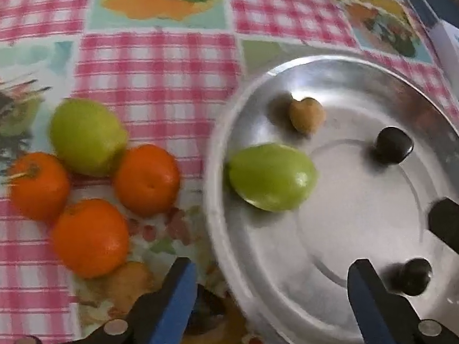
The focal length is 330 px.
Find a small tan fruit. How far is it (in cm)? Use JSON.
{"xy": [307, 114], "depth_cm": 21.7}
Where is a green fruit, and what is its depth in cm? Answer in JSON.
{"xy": [272, 177], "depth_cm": 17.1}
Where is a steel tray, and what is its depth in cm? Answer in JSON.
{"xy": [449, 145], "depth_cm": 25.5}
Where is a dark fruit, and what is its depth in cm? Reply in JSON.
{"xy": [205, 312], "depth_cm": 15.2}
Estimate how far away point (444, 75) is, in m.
0.340
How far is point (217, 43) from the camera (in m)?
0.238
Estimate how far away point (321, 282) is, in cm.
19.4
